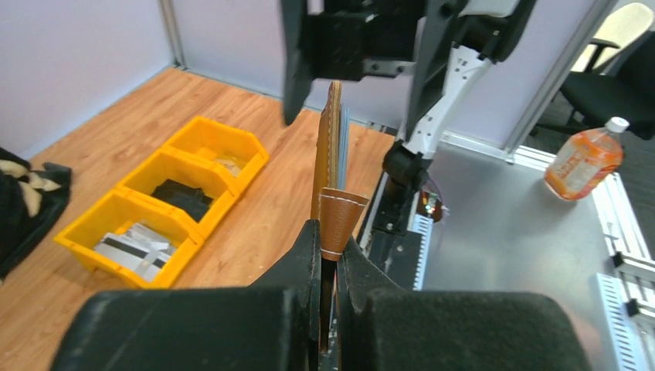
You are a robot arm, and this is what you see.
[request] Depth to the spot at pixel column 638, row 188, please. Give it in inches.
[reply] About 86.0in.
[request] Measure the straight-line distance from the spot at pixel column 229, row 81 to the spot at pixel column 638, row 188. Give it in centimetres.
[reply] About 263.3cm.
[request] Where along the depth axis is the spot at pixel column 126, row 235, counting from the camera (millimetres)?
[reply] About 595mm.
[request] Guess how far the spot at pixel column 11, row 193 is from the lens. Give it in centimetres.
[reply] About 53.2cm.
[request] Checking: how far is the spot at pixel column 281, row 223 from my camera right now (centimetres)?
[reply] About 66.1cm.
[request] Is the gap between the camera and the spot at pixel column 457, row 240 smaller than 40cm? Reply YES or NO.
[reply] NO.
